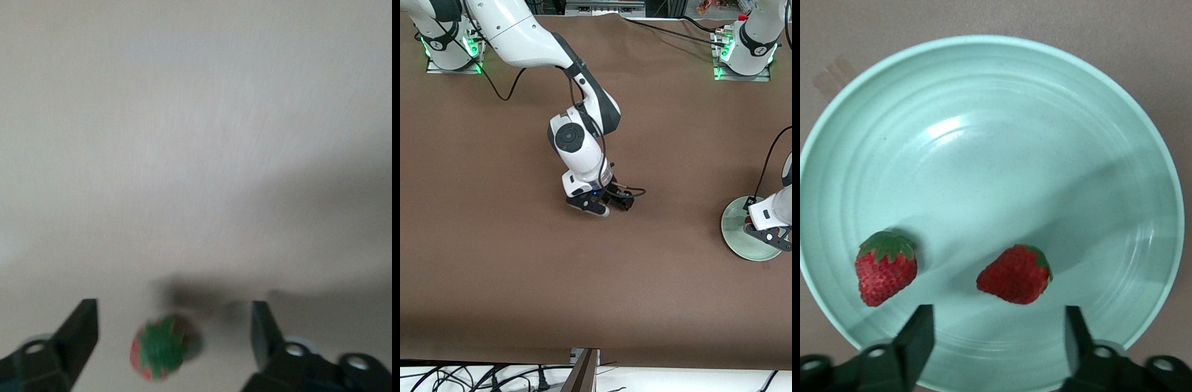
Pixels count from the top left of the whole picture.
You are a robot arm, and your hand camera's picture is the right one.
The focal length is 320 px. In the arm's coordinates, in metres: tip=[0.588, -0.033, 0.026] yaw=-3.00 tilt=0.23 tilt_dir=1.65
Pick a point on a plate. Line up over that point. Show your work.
Plate: pixel (1000, 139)
Spot straight below the gripper: (1002, 288)
Offset right in the picture ≈ 0.002 m
Offset up in the picture ≈ 0.089 m
Picture right, in the arm's axes = (cos(yaw), sin(yaw)) = (cos(-3.00), sin(-3.00)) = (-0.990, -0.141)
Picture up, in the arm's axes = (-sin(yaw), cos(yaw)) = (0.141, -0.990)
Move = offset right × picture right + offset up × picture up = 0.002 × (-0.990, -0.141) + 0.089 × (0.141, -0.990) = (0.011, -0.088) m
New position = tip + move = (0.588, -0.033) + (0.011, -0.088) = (0.599, -0.121) m
Length of the move = √(0.011² + (-0.088)²) = 0.089 m
Lined up already (within 0.02 m)? 0.089 ≥ 0.02, so no
